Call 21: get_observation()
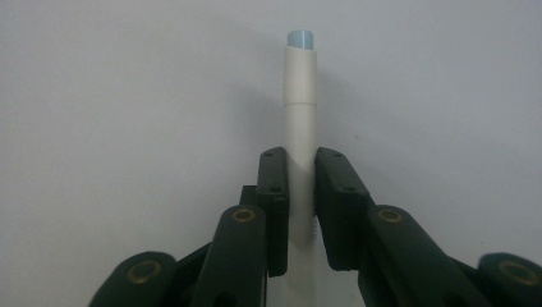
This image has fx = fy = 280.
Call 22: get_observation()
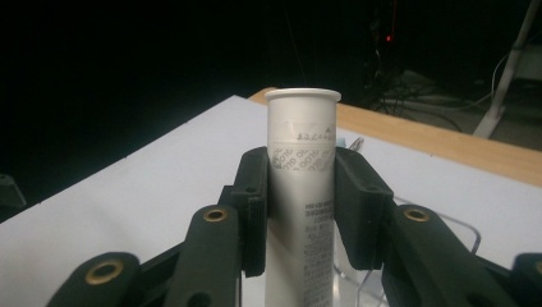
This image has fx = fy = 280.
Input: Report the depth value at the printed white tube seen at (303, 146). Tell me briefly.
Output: It's about 82 mm away.
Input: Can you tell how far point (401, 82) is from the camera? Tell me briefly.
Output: It's roughly 1929 mm from the lens.
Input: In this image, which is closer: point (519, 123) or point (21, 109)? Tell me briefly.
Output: Point (21, 109) is closest.
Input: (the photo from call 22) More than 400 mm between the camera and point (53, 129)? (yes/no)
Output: Yes.
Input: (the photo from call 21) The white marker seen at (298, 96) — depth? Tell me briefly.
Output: It's roughly 84 mm from the lens.
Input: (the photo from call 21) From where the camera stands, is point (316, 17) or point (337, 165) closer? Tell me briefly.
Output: It's point (337, 165).
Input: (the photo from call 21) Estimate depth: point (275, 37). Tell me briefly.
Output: Maybe 146 mm.
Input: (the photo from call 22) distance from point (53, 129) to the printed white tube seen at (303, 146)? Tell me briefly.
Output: ~1018 mm
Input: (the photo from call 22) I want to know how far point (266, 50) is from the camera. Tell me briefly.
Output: 1361 mm.
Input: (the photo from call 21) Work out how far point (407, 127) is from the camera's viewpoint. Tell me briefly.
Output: Estimated at 144 mm.
